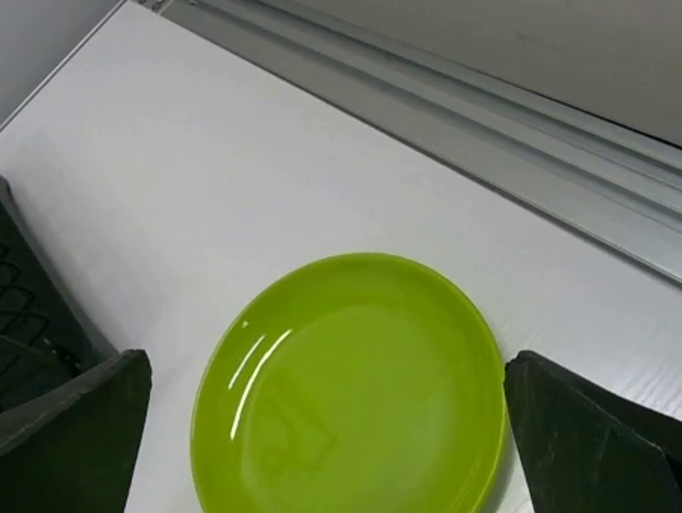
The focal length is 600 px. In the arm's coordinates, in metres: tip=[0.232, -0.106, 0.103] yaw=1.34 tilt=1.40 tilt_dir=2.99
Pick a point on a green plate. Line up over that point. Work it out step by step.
Green plate: at (350, 418)
Spot straight below the gripper: (454, 461)
Gap right in the picture ≈ -0.046 m
Gap up in the picture ≈ 0.024 m
Picture right, in the arm's axes = (cos(yaw), sin(yaw)) = (cos(1.34), sin(1.34)) = (0.229, 0.973)
Picture up, in the arm's axes = (-sin(yaw), cos(yaw)) = (-0.973, 0.229)
Move = gap right * picture right + gap up * picture up = -0.046 * (0.229, 0.973) + 0.024 * (-0.973, 0.229) = (-0.034, -0.039) m
Goal = tip + move = (0.232, -0.106) + (-0.034, -0.039) = (0.198, -0.145) m
Distance to move = sqrt((-0.034)^2 + (-0.039)^2) = 0.052 m
Lined up to begin with (within 0.02 m)? 0.052 >= 0.02, so no
